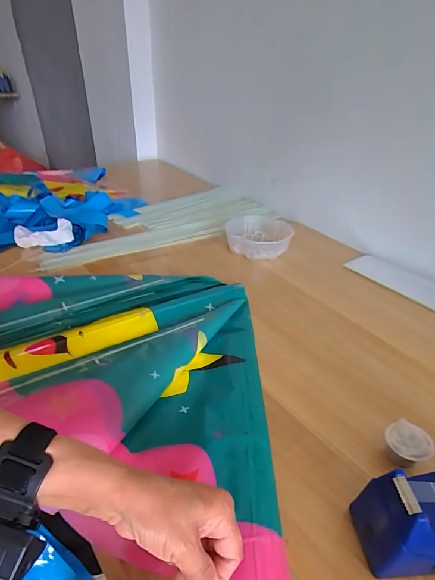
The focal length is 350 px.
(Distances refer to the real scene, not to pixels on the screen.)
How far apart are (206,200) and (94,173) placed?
0.475 m

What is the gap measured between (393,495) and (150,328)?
0.416 meters

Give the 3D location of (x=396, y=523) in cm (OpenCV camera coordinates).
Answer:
(14.6, 19.0, 24.3)

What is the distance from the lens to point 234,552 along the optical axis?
227 millimetres

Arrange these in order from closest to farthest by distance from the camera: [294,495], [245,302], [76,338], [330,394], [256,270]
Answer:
[294,495]
[330,394]
[76,338]
[245,302]
[256,270]

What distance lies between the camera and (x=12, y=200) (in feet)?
3.207

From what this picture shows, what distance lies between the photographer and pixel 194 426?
0.408m

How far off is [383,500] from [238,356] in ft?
0.932

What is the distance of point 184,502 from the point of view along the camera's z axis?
223mm

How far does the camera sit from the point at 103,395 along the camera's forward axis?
39.6cm

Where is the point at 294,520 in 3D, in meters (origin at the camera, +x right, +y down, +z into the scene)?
(0.080, 0.238, 0.313)

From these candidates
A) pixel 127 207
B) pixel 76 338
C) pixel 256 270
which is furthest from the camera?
pixel 127 207

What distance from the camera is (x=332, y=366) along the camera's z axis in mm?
525

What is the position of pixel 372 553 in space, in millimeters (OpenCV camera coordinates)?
(141, 238, 264)

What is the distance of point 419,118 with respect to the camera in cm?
80.9

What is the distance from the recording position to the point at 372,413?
1.439ft

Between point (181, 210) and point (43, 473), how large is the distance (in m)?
0.912

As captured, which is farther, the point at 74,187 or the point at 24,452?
the point at 74,187

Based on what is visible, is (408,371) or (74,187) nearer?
(408,371)

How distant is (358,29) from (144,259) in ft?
1.779

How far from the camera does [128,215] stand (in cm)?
105.5

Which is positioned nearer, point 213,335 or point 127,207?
point 213,335

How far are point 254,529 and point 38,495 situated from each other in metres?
0.193
